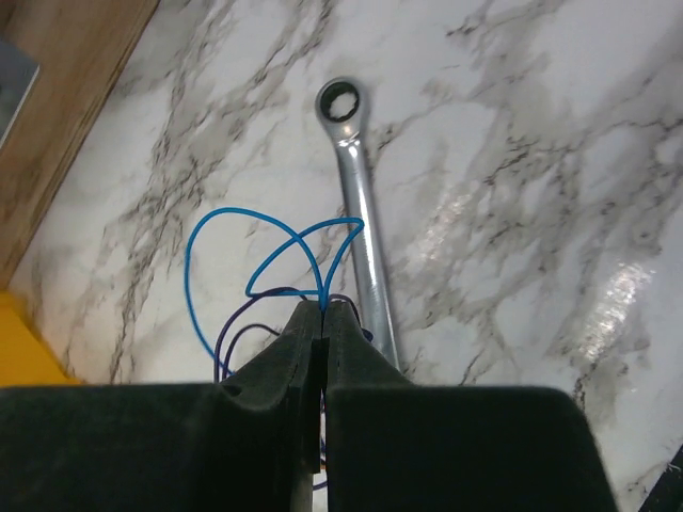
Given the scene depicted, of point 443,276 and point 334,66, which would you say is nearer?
point 443,276

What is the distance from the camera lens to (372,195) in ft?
0.820

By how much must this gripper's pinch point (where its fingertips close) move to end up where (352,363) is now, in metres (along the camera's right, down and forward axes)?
(0.008, 0.003, -0.060)

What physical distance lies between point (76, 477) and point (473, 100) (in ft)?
0.823

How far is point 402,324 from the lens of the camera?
0.240 meters

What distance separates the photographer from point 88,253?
320 mm

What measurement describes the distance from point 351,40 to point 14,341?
1.039 ft

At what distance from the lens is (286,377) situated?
82mm

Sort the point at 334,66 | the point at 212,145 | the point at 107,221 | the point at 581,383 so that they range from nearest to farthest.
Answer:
the point at 581,383 < the point at 334,66 < the point at 212,145 < the point at 107,221

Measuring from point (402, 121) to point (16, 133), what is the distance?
314mm

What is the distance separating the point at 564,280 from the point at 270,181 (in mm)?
183

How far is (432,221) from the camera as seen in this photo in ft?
0.787

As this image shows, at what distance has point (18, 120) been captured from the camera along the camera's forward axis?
33.6 cm

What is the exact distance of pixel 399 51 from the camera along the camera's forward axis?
25.4 cm

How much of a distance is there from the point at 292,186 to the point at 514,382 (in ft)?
0.569

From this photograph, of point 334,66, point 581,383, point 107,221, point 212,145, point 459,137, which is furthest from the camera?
point 107,221

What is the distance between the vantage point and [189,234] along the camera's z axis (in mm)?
292

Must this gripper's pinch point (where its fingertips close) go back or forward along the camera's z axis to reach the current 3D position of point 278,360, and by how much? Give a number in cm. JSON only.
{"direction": "back", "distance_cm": 5.7}

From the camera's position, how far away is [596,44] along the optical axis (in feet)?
0.721

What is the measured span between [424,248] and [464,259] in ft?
0.077

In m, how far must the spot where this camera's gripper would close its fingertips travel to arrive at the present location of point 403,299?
0.101

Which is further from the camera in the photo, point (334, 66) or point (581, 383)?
point (334, 66)

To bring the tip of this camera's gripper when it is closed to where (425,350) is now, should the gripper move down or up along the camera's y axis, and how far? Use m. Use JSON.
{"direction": "down", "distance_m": 0.032}

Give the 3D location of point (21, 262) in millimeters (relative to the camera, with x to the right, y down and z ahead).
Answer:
(-266, 4, 342)

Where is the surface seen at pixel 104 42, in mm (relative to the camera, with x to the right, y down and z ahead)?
(-184, -166, 317)

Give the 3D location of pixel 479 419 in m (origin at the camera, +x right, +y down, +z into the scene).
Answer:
(0.010, 0.012, 0.032)

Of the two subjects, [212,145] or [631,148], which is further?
[212,145]
